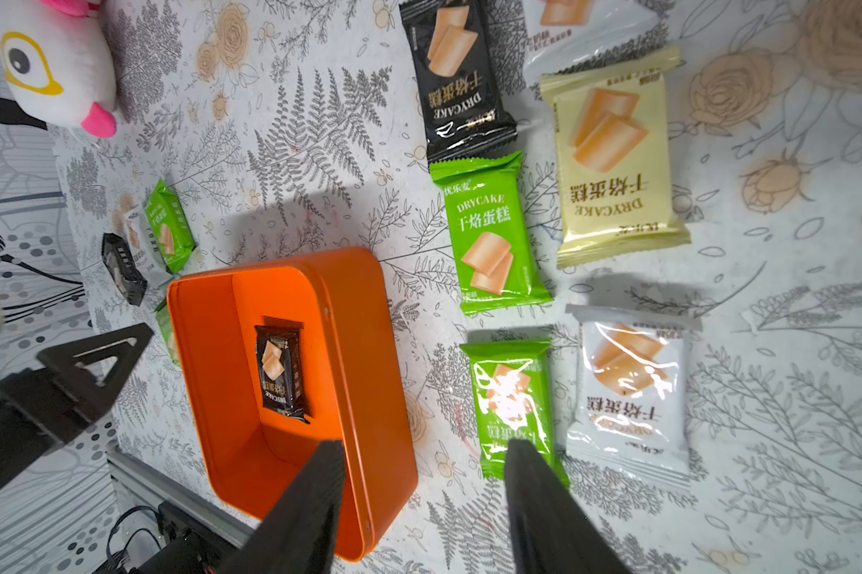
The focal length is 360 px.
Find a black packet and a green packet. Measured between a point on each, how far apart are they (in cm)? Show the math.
Black packet: pixel (469, 125), depth ≈ 18.3 cm
Green packet: pixel (494, 260), depth ≈ 19.1 cm
Offset across the image ≈ 6.6 cm
Depth offset = 19.1 - 18.3 = 0.8 cm
Straight-line distance = √(offset across the image² + depth offset²) = √(6.6² + 0.8²) = 6.6 cm
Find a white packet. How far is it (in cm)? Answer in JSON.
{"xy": [628, 434], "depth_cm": 17.1}
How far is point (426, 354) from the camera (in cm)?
24.1
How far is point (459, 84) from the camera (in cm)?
18.2
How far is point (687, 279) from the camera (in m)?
0.160
